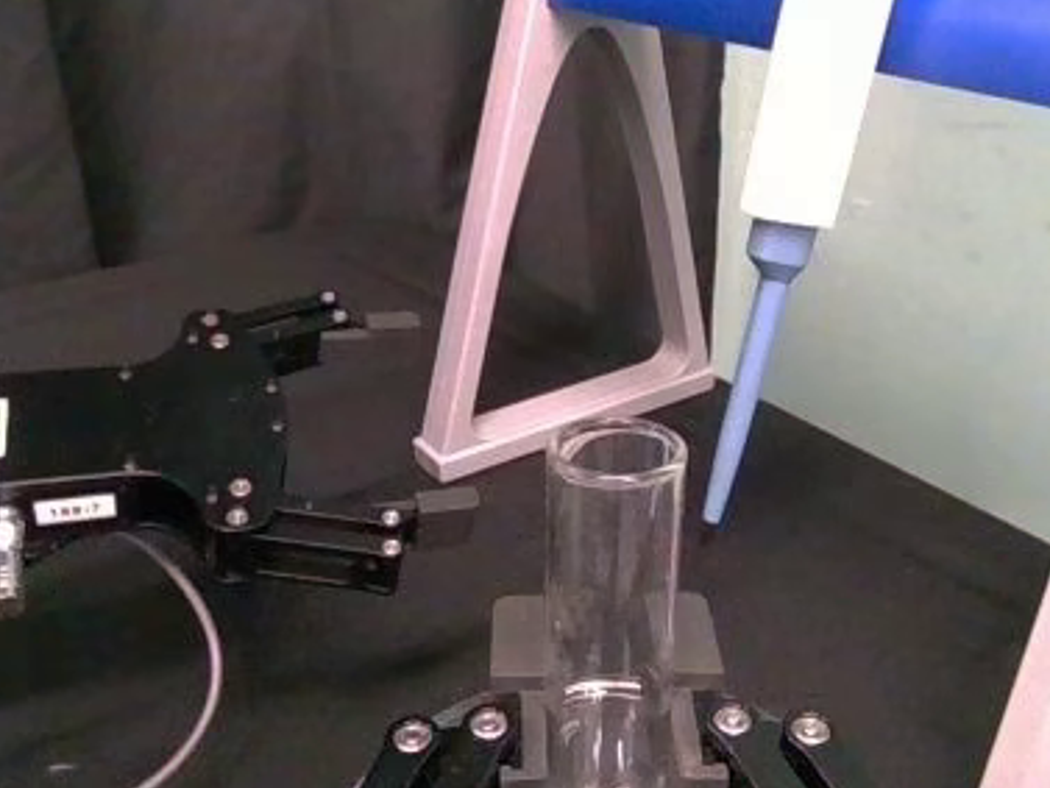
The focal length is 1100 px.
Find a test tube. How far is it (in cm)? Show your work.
Location: (608, 647)
Endpoints: (550, 634), (672, 634)
Span in pixels = 672 - 550 = 122 px
Real span ≈ 1.6 cm
Distance = focal length × real span / span in pixels = 1100 × 1.6 / 122 = 14.4 cm
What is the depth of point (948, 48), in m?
0.299
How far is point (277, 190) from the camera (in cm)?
77.8
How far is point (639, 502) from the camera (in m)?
0.138
